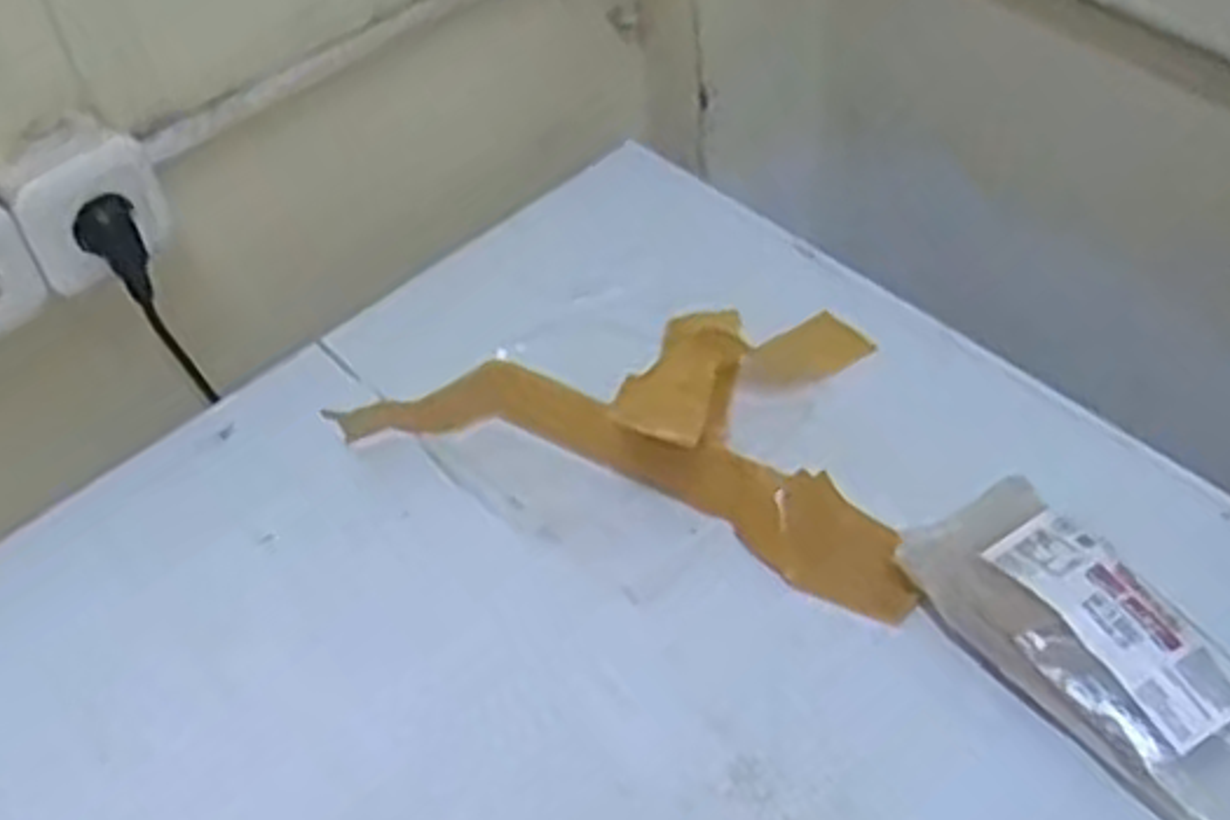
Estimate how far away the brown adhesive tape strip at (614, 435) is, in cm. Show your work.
Endpoints: (333, 412), (914, 613)
True size ≈ 36.0 cm
Size in pixels = √((914 − 333)² + (613 − 412)²) = 615 px
Focal length ≈ 1340 px
Depth = focal length × true size / size in pixels = 1340 × 36.0 / 615 = 78.4 cm
